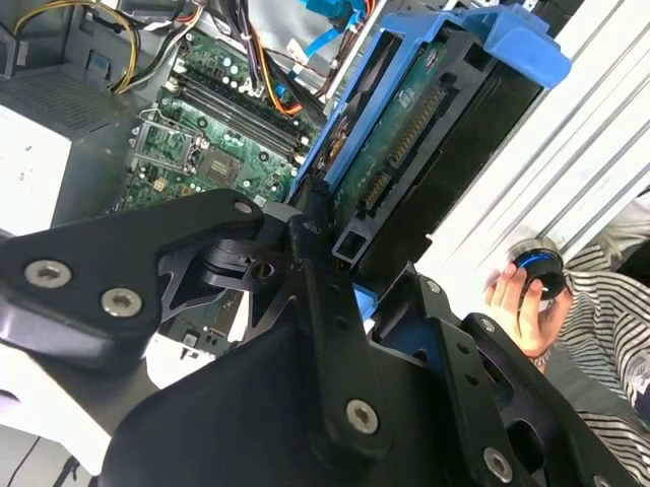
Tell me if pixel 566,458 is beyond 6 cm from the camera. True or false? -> True.
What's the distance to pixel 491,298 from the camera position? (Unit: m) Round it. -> Approximately 0.52 m.
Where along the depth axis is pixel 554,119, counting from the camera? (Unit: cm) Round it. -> Approximately 44 cm.
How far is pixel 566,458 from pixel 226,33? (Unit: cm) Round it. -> Approximately 43 cm.
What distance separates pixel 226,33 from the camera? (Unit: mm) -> Approximately 399 mm.
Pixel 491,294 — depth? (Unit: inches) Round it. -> Approximately 21 in.
